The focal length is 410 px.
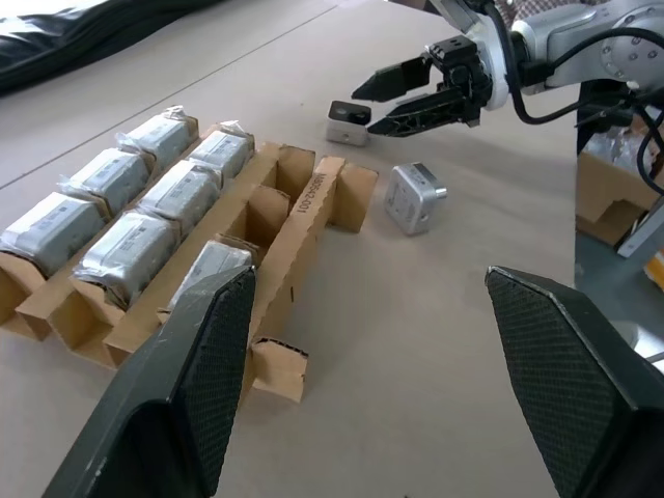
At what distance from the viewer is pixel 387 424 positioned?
0.19 m

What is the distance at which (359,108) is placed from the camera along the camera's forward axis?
370 millimetres

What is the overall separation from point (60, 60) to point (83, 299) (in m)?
0.29

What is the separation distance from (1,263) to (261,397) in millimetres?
141

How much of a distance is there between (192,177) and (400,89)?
233 millimetres

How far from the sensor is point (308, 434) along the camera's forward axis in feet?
0.61

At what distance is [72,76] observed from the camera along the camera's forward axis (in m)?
0.38

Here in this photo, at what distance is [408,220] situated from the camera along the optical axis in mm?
292

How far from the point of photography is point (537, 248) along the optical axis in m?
0.30

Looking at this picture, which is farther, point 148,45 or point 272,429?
point 148,45

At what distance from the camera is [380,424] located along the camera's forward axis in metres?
0.19

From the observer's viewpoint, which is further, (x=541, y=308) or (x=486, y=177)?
(x=486, y=177)

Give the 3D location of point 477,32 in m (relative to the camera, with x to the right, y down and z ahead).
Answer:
(0.113, -0.172, 0.314)

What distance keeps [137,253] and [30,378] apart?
7.3cm

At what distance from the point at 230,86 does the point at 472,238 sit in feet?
0.93

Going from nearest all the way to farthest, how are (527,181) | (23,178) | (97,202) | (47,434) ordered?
(47,434) → (97,202) → (23,178) → (527,181)

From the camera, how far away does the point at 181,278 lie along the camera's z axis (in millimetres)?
200

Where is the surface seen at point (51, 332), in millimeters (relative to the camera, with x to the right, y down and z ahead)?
(-139, 39, 199)

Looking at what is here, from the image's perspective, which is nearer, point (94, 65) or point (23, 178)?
point (23, 178)

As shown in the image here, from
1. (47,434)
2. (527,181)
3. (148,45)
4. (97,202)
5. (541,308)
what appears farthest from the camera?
(148,45)

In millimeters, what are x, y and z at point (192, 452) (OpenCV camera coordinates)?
(-22, 32, 64)

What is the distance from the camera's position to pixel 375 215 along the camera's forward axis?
0.31m

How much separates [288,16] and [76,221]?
492mm
